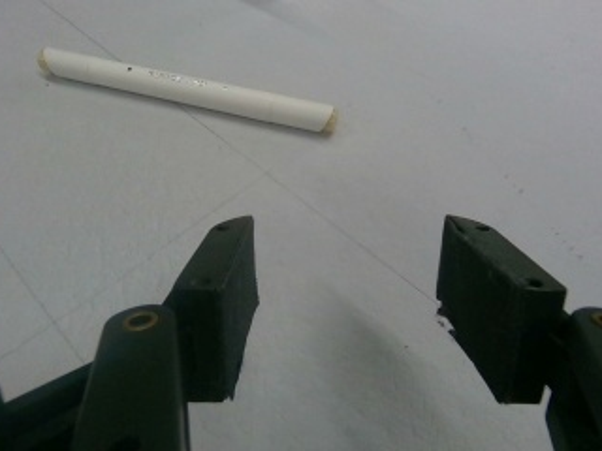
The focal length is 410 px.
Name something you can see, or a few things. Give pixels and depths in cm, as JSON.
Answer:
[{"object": "white stick", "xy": [187, 89], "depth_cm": 18.7}]

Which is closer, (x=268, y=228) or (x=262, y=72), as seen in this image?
(x=268, y=228)

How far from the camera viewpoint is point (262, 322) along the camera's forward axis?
0.133 m

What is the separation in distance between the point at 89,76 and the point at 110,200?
0.244 ft

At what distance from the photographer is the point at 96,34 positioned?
0.747ft

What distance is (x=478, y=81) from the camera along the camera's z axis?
217 mm

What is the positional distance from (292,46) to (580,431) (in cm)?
21.9

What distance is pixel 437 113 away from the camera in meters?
0.200

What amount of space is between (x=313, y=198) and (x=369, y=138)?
45mm

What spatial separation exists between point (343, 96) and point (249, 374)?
5.55 inches

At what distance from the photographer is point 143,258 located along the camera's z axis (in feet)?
0.476

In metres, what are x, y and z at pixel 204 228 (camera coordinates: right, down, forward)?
(-0.036, 0.001, 0.154)

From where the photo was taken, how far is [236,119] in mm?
190

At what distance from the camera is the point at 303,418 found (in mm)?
117

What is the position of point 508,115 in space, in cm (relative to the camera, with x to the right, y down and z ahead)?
(10.4, -5.5, 20.2)

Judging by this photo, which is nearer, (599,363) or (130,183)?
(599,363)

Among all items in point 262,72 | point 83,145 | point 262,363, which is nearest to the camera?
point 262,363

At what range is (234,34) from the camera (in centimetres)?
23.3
